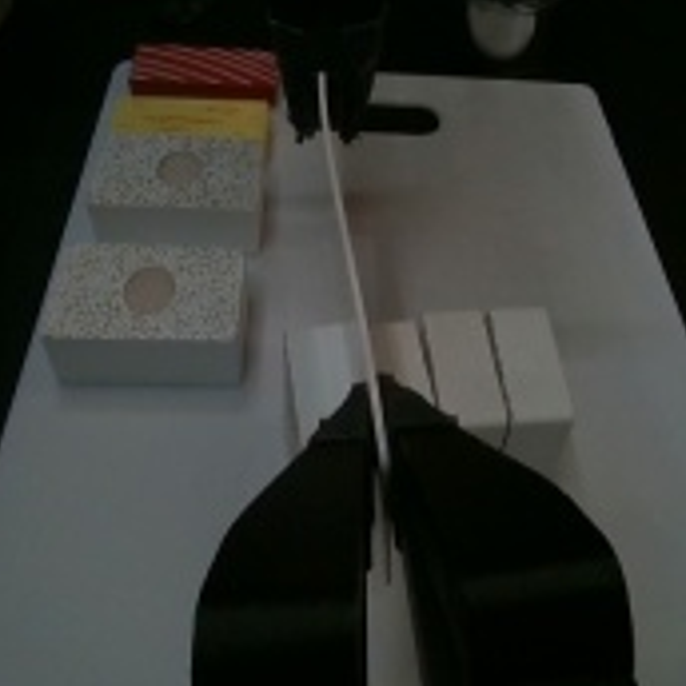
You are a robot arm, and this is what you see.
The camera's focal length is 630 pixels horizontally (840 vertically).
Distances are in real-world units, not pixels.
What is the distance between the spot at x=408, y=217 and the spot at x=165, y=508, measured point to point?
About 13.5 centimeters.
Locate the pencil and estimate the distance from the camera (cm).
Not found.
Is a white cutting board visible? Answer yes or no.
Yes.
